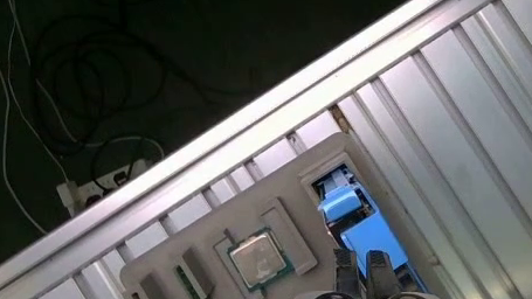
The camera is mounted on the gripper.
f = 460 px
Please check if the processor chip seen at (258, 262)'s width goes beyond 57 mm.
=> no
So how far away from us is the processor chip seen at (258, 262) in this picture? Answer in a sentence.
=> The photo places the processor chip seen at (258, 262) at a depth of 341 mm.
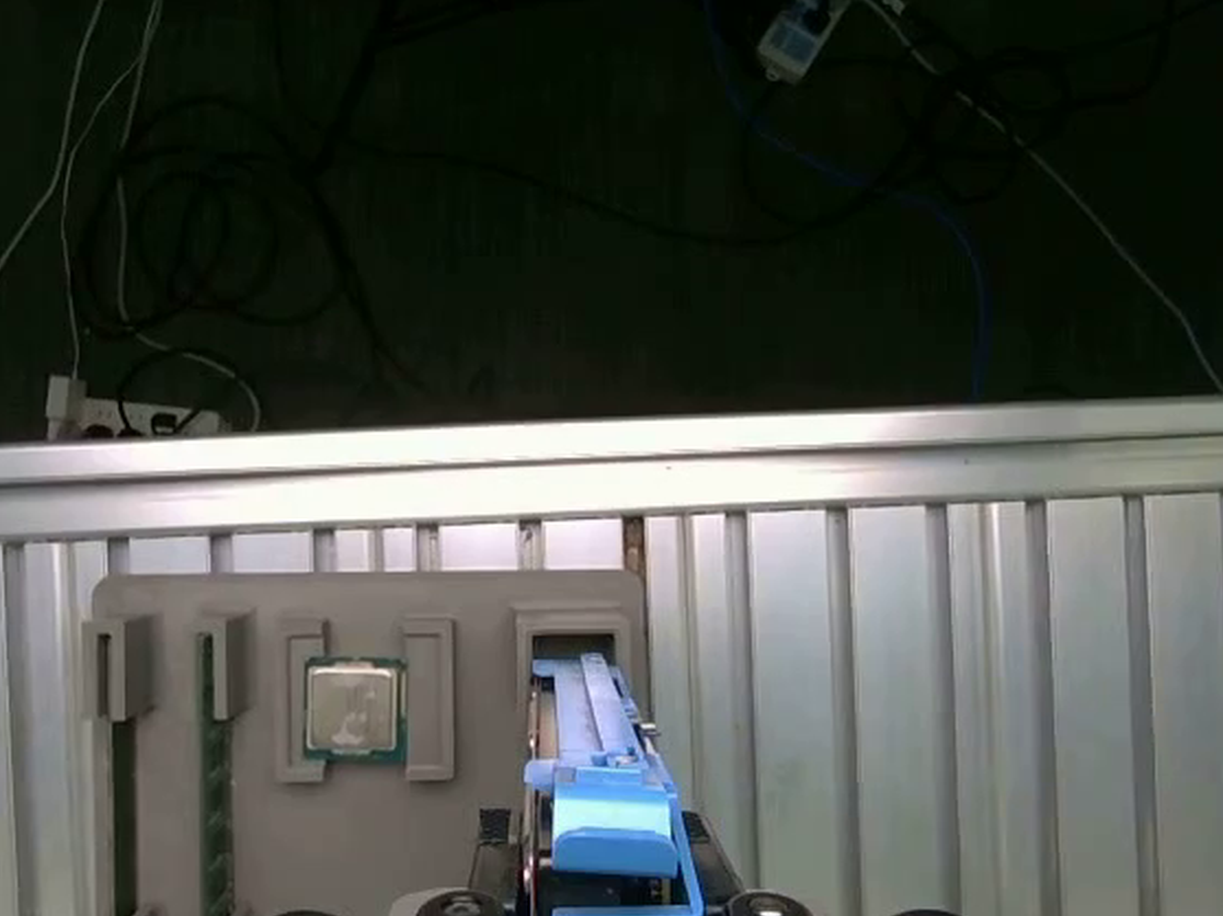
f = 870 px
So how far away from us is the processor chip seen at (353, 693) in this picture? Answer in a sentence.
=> The photo places the processor chip seen at (353, 693) at a depth of 313 mm.
